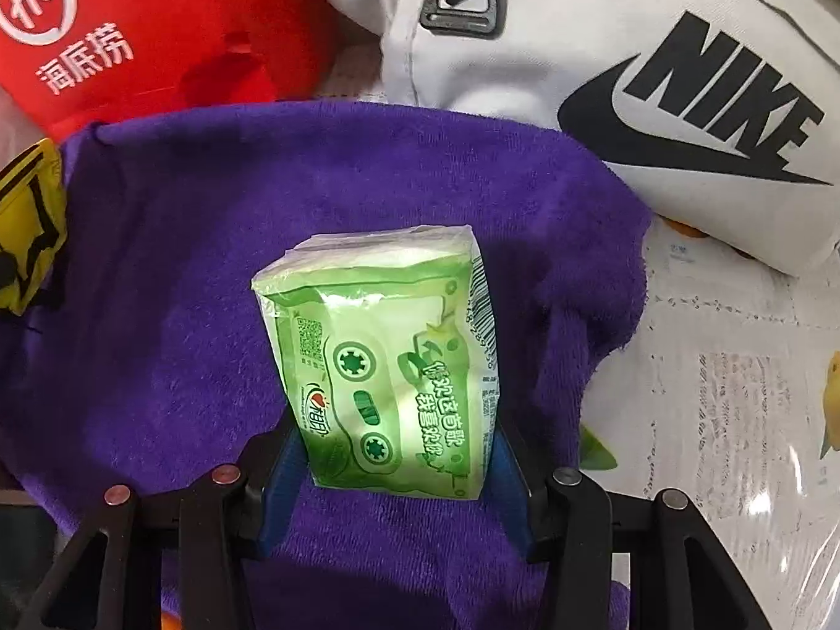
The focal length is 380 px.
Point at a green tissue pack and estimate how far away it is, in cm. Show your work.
Location: (389, 367)
Edge pixels: (280, 377), (496, 359)
Span in pixels = sqrt((496 - 280)^2 + (377 - 359)^2) = 217 px
Physical span: about 5.4 cm
Depth = focal length * physical span / span in pixels = 380 * 5.4 / 217 = 9.5 cm
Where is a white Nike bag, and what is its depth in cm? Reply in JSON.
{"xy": [667, 39], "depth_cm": 8.0}
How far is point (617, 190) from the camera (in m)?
0.12
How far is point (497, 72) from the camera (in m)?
0.12
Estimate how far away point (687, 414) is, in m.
0.12
